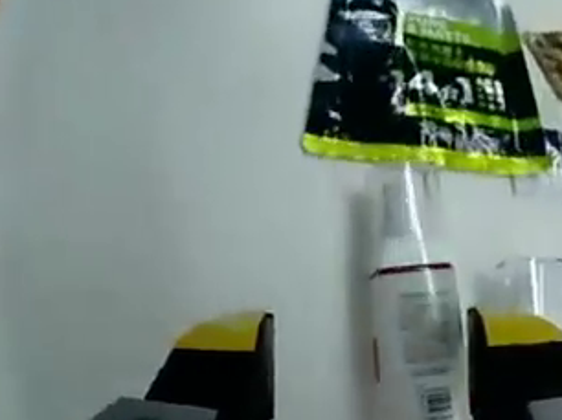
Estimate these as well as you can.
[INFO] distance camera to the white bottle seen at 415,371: 11.3cm
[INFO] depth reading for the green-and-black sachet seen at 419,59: 18.2cm
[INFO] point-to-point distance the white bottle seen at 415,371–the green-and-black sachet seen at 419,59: 15.2cm
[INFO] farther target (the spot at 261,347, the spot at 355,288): The spot at 355,288
